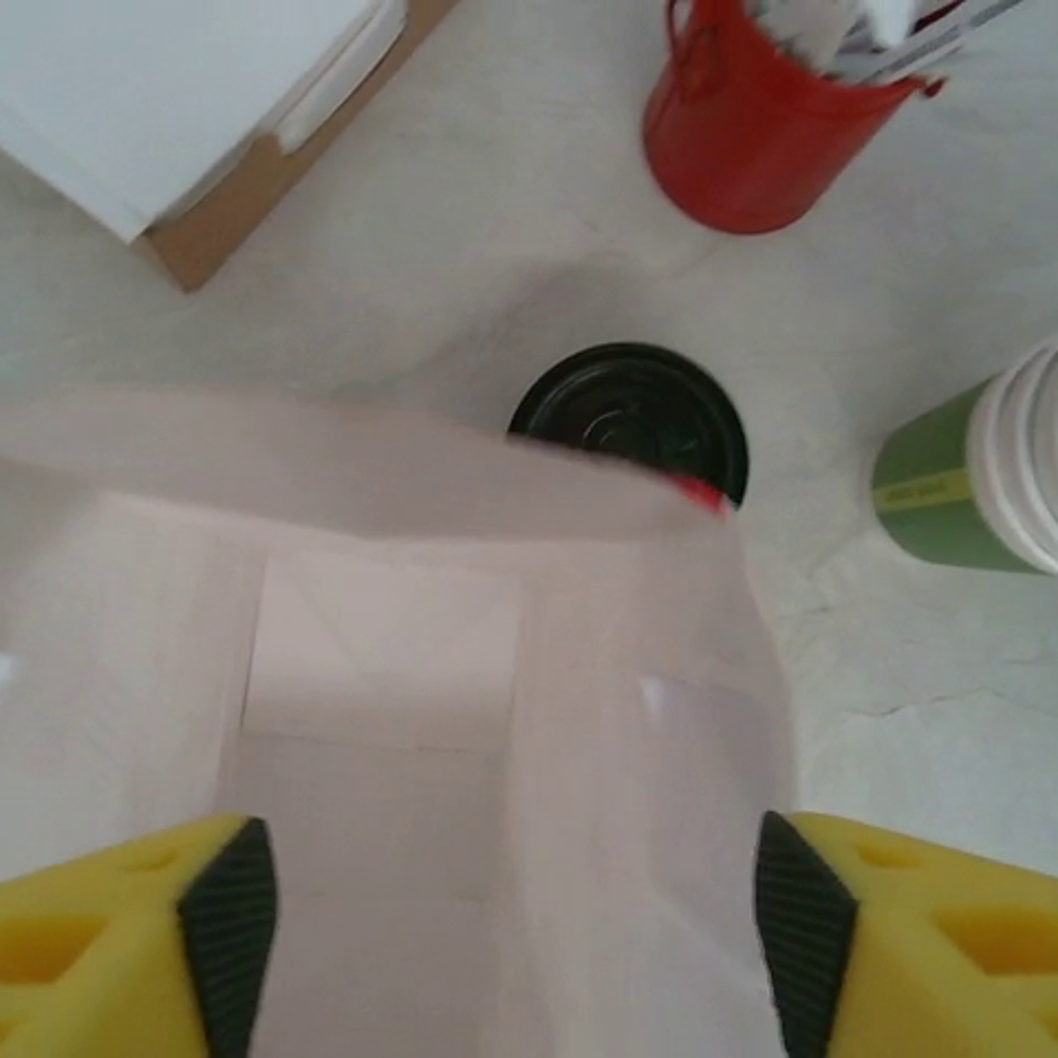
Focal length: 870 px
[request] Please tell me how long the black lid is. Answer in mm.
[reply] It's 77 mm long.
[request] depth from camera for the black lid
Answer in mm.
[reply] Somewhere near 333 mm.
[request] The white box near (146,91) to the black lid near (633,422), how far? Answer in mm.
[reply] Roughly 215 mm in a straight line.
